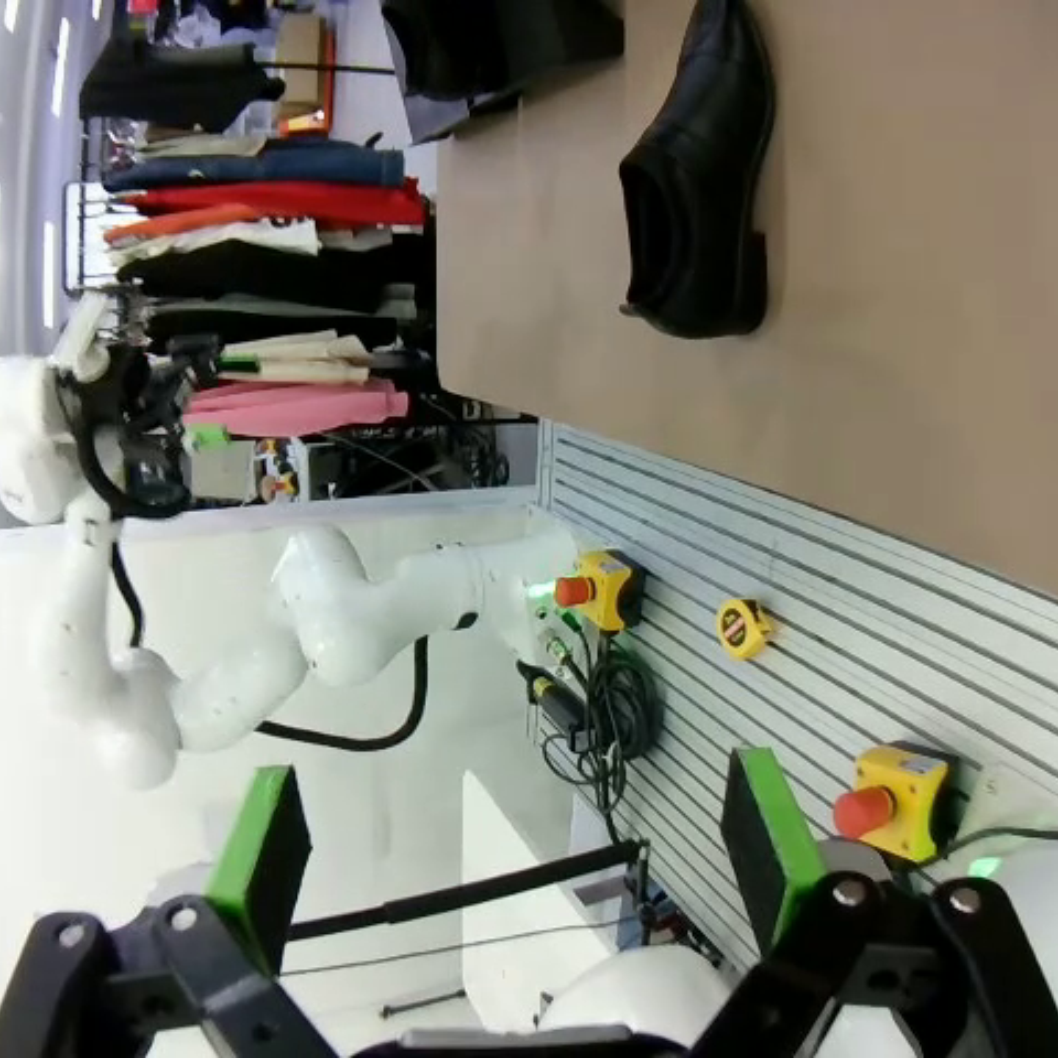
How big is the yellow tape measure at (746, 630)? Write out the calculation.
Physical size ≈ 6.1 cm
Edge pixels: (746, 600), (746, 660)
Apparent size = 660 - 600 = 60 px
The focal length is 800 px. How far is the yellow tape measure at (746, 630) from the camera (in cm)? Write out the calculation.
Distance from the camera = focal length * physical size / apparent size = 800 * 6.1 / 60 = 81.3 cm
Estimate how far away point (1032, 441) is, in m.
0.358
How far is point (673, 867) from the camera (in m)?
0.974
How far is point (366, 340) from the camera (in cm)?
209.5
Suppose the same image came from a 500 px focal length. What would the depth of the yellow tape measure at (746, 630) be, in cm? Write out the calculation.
Distance from the camera = focal length * physical size / apparent size = 500 * 6.1 / 60 = 50.8 cm
